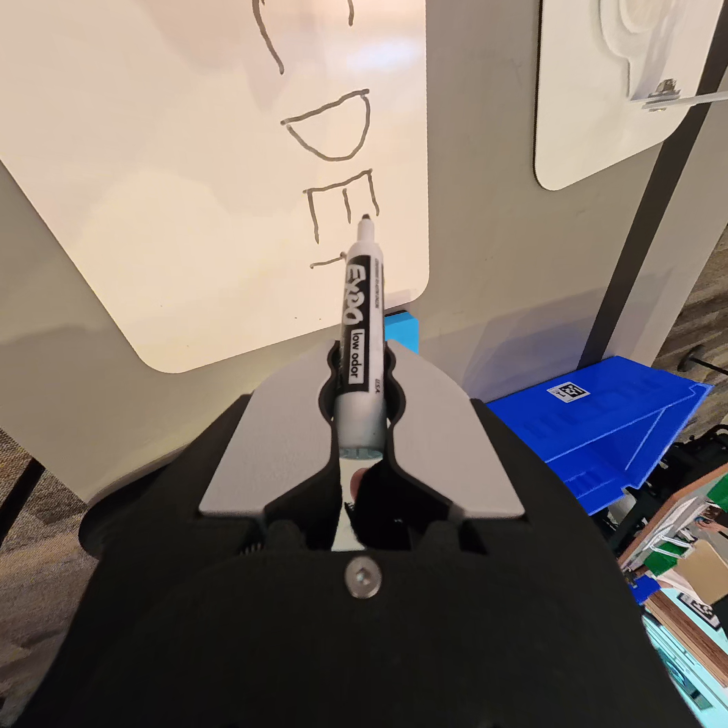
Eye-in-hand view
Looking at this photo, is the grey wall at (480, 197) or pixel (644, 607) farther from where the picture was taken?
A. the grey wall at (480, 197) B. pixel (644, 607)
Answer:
B. pixel (644, 607)
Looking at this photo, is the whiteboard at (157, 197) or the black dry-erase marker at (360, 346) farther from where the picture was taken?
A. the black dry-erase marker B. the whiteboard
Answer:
B. the whiteboard
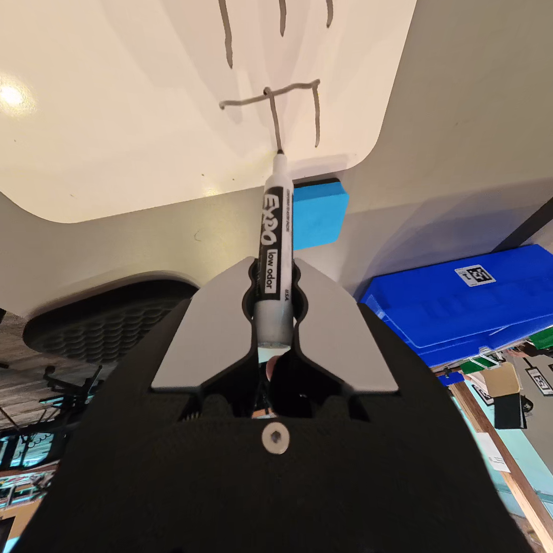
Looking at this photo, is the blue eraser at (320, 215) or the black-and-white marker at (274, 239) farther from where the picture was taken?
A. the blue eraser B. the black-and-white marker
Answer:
A. the blue eraser
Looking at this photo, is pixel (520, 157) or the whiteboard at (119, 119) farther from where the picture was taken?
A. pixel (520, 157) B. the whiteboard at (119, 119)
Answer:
A. pixel (520, 157)
